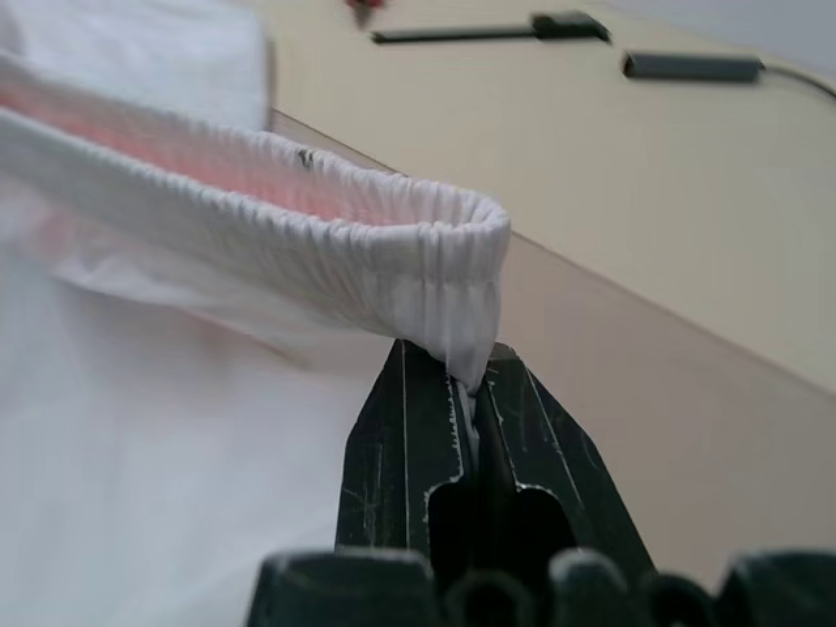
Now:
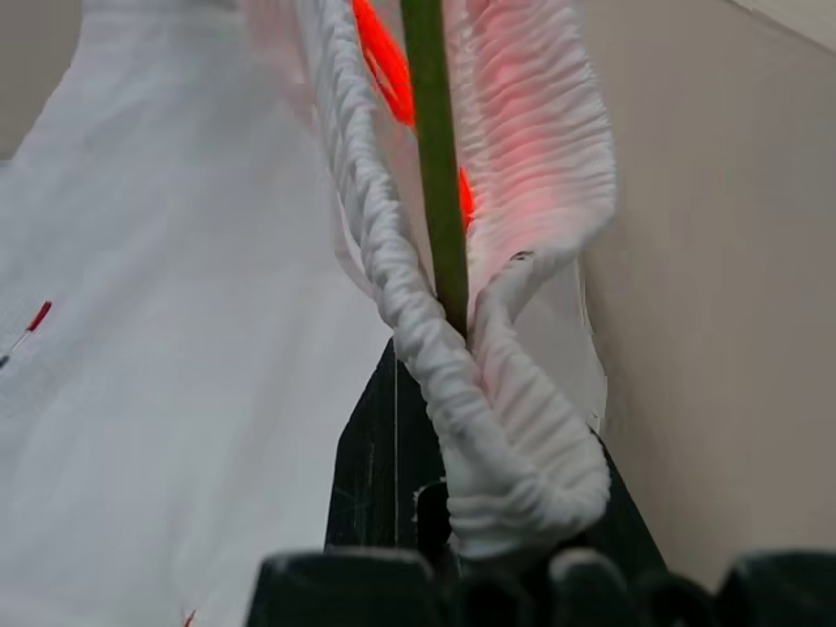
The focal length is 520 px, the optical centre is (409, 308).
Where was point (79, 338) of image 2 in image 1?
out of view
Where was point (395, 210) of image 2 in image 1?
moved
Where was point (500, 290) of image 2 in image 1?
moved
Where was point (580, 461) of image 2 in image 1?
moved
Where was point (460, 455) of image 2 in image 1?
moved
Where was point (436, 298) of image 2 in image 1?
moved
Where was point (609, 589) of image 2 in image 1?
on the gripper
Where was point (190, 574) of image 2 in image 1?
out of view
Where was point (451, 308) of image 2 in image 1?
moved
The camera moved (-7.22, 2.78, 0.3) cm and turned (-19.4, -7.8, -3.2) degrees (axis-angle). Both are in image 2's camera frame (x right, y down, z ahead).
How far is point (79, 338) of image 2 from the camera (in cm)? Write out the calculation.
Same point in image 1: out of view, so can't triangulate
Depth by eye ≈ 20.8 cm
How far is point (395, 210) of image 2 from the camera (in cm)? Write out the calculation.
Same point in image 1: it moved, so can't triangulate
Depth by eye ≈ 6.5 cm
